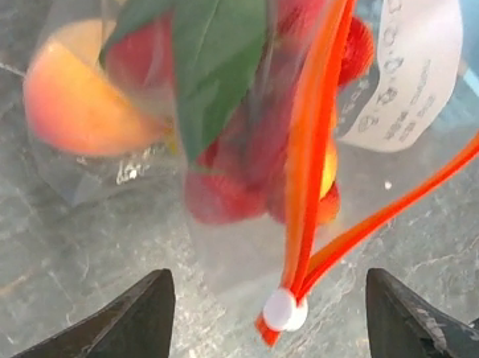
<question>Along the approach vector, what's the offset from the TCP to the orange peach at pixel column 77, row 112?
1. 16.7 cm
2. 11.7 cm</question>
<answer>2</answer>
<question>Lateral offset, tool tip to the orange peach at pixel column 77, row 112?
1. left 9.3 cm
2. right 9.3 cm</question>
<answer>1</answer>
